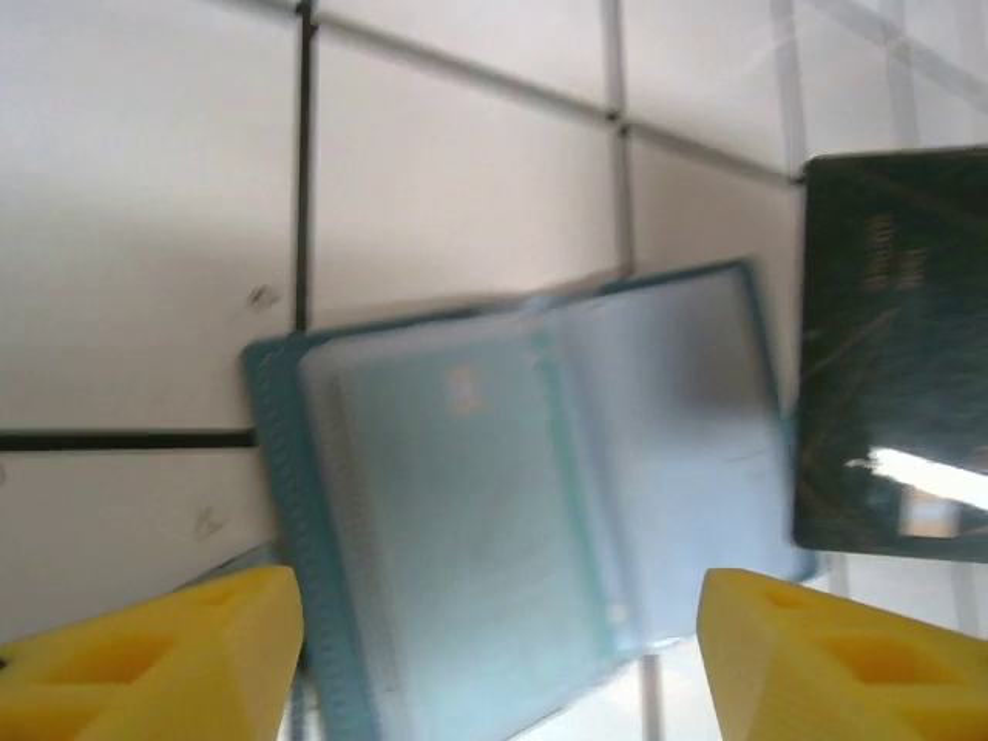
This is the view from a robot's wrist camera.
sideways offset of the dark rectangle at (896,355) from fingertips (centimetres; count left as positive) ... -8
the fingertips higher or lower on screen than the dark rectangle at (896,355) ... lower
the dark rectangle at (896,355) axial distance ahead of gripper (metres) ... 0.05
